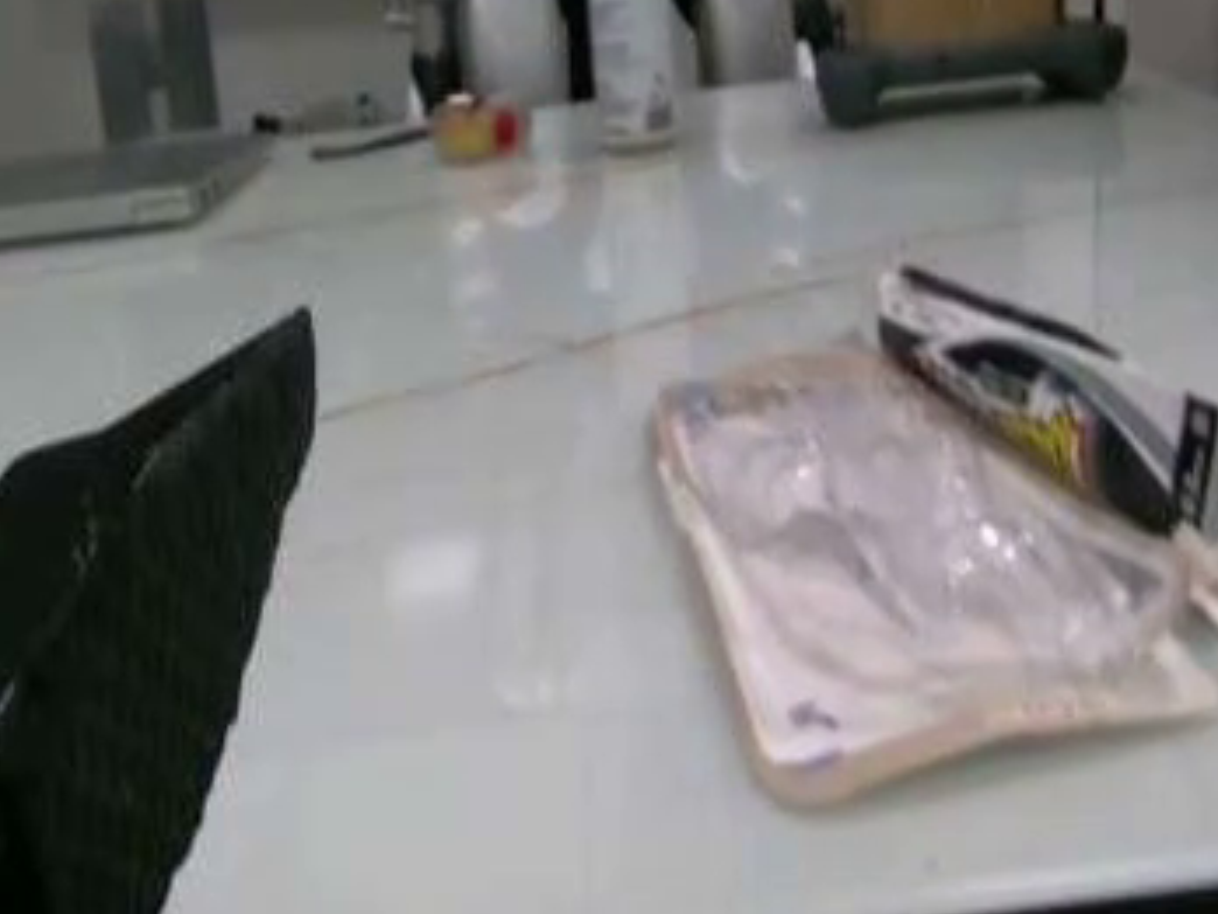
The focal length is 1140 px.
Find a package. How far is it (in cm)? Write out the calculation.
Location: (932, 558)
Opposite edges: (708, 607), (1095, 510)
Span in pixels = √((1095 − 708)² + (607 − 510)²) = 399 px
Actual span ≈ 11.2 cm
Depth = focal length × actual span / span in pixels = 1140 × 11.2 / 399 = 32.0 cm
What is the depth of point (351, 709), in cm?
29.1
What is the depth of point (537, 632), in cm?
31.2
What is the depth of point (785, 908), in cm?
22.9
